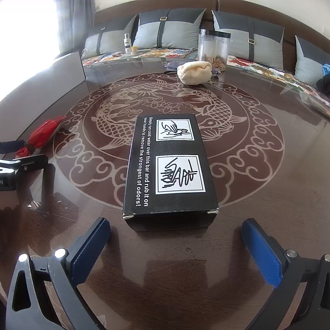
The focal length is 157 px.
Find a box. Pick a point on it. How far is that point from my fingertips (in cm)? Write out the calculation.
Where the fingertips would meet: at (176, 217), depth ≈ 12.9 cm
Box: at (169, 165), depth ≈ 10.7 cm
Forward = object depth − fingertip depth = 10.7 − 12.9 = -2.2 cm
Right of the fingertips ≈ -0.5 cm
Down from the fingertips ≈ -4.3 cm
Distance = √(forward² + right² + down²) = √((-2.2)² + (-0.5)² + (-4.3)²) = 4.9 cm
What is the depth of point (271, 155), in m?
0.16
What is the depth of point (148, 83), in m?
0.28
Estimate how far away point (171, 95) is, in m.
0.24
